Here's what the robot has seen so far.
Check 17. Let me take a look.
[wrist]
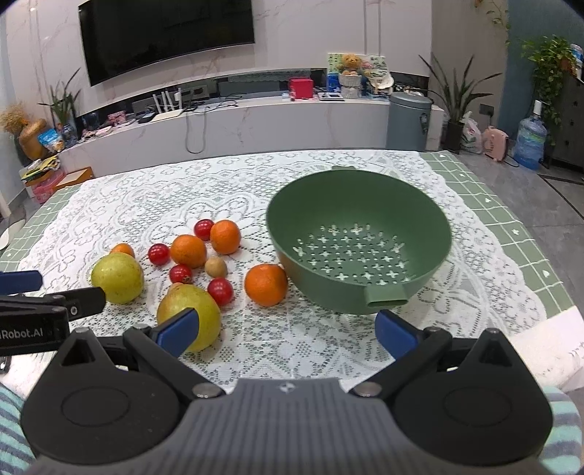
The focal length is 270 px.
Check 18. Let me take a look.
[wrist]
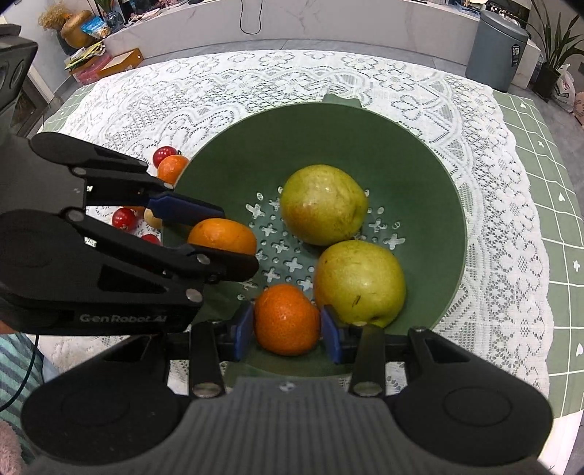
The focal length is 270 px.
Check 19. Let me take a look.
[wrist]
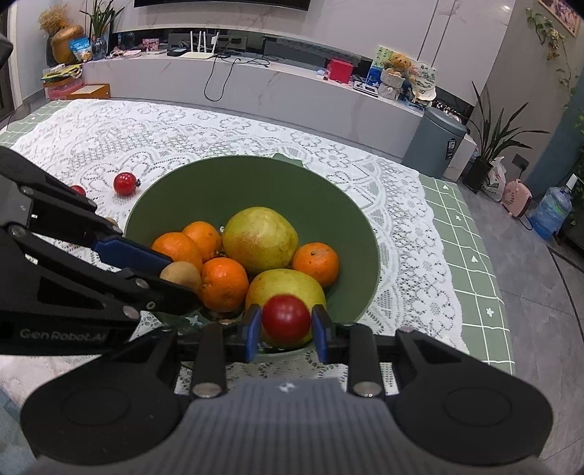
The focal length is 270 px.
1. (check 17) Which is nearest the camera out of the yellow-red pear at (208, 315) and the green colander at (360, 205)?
the yellow-red pear
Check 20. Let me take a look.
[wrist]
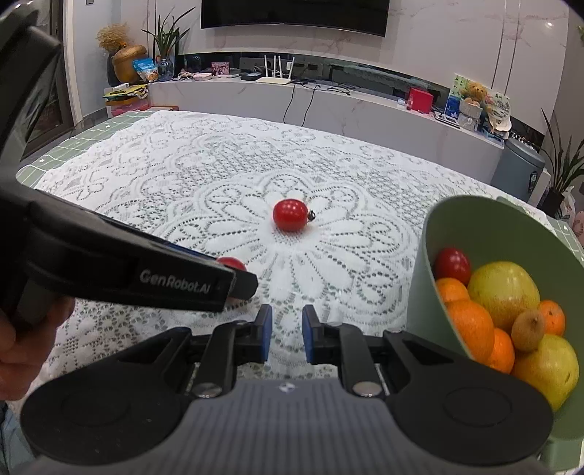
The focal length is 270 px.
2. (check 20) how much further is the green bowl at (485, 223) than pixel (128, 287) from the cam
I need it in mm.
113 mm
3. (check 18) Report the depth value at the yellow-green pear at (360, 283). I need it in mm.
157 mm
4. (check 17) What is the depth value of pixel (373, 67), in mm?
1425 mm
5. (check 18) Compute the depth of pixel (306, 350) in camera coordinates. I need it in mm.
141 mm
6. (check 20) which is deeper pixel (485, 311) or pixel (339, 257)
pixel (339, 257)
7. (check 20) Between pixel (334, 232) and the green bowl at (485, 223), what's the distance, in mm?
142 mm
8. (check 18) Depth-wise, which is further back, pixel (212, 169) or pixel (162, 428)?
pixel (212, 169)
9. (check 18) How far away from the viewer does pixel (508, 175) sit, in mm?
240 mm
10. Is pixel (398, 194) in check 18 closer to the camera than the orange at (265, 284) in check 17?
yes
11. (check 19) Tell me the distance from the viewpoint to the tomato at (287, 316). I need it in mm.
141 mm
